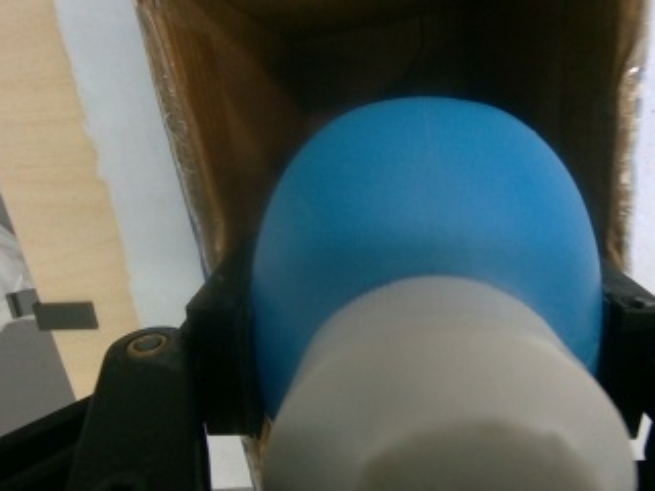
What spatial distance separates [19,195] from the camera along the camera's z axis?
0.312 metres

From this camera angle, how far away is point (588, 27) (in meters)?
0.095

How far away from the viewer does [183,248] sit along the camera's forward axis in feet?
0.962

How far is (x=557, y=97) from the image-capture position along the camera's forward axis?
11.6cm

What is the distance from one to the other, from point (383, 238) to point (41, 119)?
29.9cm

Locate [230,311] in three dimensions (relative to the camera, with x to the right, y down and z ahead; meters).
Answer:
(-0.017, 0.012, 0.078)

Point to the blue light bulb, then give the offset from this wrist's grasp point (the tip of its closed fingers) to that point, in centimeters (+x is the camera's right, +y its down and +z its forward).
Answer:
(426, 232), offset (-0.3, -1.0, -4.2)

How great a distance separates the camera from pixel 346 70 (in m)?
0.243

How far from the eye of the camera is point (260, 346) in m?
0.082

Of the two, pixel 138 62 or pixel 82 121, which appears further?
pixel 82 121

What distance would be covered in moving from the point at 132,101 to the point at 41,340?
109.6 cm

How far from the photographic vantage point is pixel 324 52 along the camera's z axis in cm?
24.2

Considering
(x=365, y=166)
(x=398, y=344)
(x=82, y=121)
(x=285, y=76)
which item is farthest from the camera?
(x=82, y=121)

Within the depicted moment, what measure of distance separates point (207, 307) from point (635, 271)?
0.272 m

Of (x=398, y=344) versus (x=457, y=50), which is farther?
(x=457, y=50)

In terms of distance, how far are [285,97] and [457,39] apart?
0.337 feet

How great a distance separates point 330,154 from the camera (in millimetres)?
80

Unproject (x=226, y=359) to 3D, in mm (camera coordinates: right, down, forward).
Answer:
(-18, 20, 80)
